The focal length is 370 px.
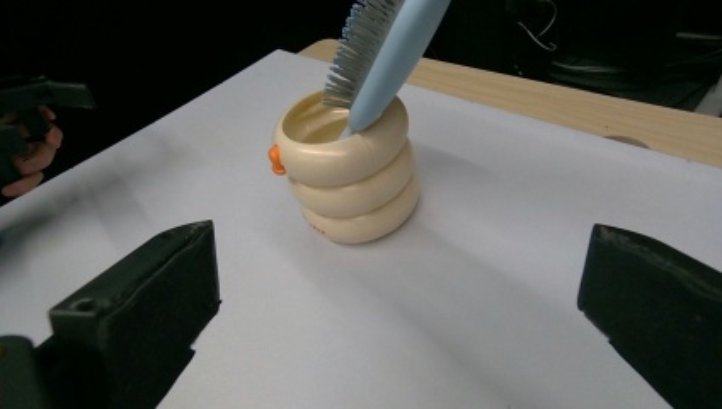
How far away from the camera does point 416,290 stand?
265mm

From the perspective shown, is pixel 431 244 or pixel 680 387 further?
pixel 431 244

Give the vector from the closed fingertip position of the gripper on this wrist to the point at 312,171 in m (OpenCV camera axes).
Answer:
(-0.041, -0.029, 0.135)

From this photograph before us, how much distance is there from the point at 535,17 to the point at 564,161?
141.8cm

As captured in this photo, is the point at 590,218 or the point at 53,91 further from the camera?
the point at 53,91

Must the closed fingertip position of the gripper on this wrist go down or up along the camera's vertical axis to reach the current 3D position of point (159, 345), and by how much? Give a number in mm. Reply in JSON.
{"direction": "down", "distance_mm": 19}

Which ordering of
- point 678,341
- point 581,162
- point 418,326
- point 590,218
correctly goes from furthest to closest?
1. point 581,162
2. point 590,218
3. point 418,326
4. point 678,341

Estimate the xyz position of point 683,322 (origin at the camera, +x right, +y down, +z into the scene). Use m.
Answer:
(0.054, 0.020, 0.061)

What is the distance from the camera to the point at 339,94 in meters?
0.220

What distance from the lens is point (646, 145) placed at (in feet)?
1.092

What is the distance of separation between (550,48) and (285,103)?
136.3cm

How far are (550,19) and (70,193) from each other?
1.631 meters

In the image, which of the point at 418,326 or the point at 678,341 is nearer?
the point at 678,341

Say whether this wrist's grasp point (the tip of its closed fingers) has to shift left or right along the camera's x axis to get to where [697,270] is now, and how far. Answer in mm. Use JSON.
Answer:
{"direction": "right", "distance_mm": 47}

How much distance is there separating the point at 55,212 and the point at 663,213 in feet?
2.033

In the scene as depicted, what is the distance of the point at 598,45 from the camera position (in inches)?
57.28

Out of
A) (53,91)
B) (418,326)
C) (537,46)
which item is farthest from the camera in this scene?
(537,46)

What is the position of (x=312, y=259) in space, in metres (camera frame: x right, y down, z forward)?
(-0.040, 0.046, 0.307)

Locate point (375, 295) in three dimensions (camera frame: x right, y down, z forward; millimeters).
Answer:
(11, 66, 270)

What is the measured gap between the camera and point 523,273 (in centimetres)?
25.5

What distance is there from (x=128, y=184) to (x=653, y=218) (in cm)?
53.5

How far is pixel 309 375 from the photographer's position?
0.787 feet

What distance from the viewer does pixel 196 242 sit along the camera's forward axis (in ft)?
0.258

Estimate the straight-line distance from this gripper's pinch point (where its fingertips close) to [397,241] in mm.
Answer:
190

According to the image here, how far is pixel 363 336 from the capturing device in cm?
25.0

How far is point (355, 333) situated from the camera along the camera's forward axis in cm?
25.3

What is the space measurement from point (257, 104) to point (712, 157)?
1.635ft
